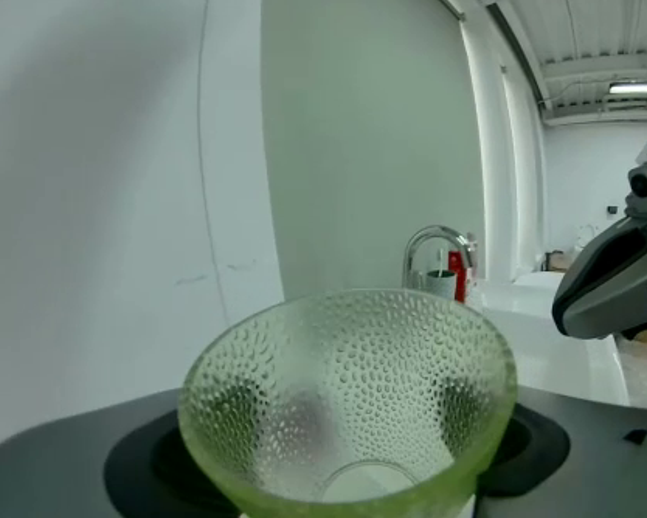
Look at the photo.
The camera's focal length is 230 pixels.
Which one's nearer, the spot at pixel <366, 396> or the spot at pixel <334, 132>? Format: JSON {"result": "spot at pixel <366, 396>"}
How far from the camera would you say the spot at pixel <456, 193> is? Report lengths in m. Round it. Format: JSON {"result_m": 1.08}
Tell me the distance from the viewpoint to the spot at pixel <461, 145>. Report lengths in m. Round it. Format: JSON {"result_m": 1.10}
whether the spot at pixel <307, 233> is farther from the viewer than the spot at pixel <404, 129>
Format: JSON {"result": false}
